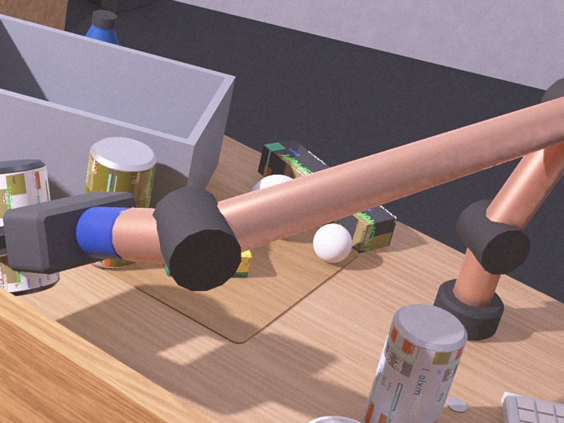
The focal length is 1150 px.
Camera distance of the surface at column 15, row 126? Measure in meters. Round it. Answer in JSON. Answer: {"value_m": 1.22}
Quick check: how far is the ball at pixel column 332, row 243 from the surface at column 48, row 293? Measure in meters. Round it. Answer in JSON. Answer: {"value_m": 0.31}
Find the depth of the surface at column 557, row 422. Measure in meters. Round it. Answer in JSON. Answer: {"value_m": 1.09}
I want to know how far the can at pixel column 416, row 366 is from the camera. Measure in meters. Round it. Answer in JSON. Answer: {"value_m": 0.98}
If you measured from the camera, would the surface at column 135, row 239 or the surface at column 48, row 293 be closer? Answer in JSON. Answer: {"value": "surface at column 135, row 239"}
Camera distance of the ball at pixel column 332, row 243? Measure in meters. Round it. Answer in JSON. Answer: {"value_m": 1.25}
Does the surface at column 53, row 106 appear closer to the camera than the surface at column 366, row 12 in this picture? Answer in JSON. Answer: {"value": true}
